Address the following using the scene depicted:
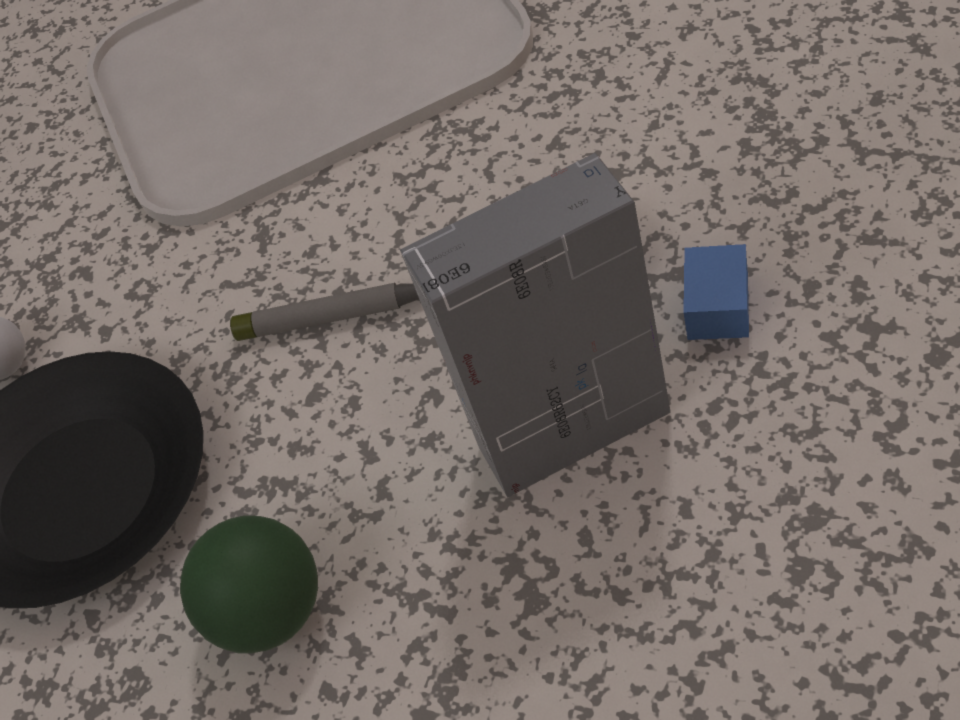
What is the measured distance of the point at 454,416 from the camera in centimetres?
71.6

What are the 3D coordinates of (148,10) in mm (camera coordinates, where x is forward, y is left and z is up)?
(976, 247, 260)

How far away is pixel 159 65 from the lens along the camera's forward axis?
94.7 centimetres

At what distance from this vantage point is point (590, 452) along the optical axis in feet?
2.237

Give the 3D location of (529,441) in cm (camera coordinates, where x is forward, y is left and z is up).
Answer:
(65.1, -2.5, -4.0)

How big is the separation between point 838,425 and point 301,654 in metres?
0.293

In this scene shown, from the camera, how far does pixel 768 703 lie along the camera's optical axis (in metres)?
0.589

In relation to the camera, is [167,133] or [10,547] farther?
[167,133]

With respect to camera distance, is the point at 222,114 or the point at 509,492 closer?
the point at 509,492

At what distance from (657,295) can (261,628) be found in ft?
0.937

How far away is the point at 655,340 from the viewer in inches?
25.02

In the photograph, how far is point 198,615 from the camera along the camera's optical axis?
0.618 metres

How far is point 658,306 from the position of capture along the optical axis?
0.731 metres

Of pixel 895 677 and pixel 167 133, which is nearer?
pixel 895 677

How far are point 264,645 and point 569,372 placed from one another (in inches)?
7.69

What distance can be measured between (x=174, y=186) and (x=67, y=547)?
26.7cm

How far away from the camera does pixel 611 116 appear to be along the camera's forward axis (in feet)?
2.706
